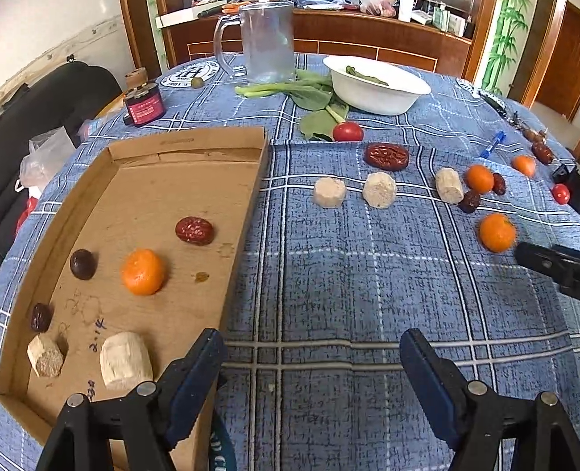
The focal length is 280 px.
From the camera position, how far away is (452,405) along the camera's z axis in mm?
57

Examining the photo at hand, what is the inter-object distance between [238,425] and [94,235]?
0.730 ft

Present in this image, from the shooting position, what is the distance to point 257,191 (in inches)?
9.07

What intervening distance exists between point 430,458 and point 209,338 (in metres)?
0.15

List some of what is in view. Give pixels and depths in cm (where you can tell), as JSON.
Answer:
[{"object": "red jar", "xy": [145, 106], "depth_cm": 33.9}, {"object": "red date", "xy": [194, 230], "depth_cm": 20.2}, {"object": "clear jug", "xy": [267, 42]}, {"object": "white bowl", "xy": [380, 86], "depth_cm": 27.3}, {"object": "shallow cardboard tray", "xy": [242, 207]}]

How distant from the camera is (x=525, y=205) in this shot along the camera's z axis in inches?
9.29

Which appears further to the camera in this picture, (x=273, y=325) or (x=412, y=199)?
(x=412, y=199)

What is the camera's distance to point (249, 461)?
119mm

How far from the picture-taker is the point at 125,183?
0.892ft

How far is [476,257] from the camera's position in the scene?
0.645ft

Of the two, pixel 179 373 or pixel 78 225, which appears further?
pixel 78 225

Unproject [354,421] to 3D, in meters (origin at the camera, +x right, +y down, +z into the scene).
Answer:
(0.036, 0.110, 0.132)

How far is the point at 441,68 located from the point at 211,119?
2.697 feet

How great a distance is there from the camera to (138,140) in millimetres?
263

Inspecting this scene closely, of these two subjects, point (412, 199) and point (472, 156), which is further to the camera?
point (472, 156)

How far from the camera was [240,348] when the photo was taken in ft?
0.54

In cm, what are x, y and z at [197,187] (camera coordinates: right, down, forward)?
(-9.0, -4.7, 25.4)

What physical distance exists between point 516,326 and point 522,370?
0.123 ft
